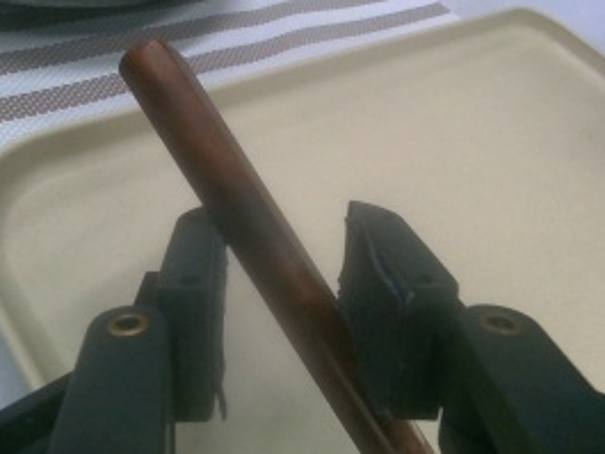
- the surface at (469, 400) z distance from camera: 0.070 m
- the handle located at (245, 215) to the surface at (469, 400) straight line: 0.045 m
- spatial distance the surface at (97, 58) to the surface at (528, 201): 0.192 m
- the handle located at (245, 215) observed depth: 0.088 m
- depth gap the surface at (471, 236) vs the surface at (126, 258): 0.065 m
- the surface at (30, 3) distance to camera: 0.153 m
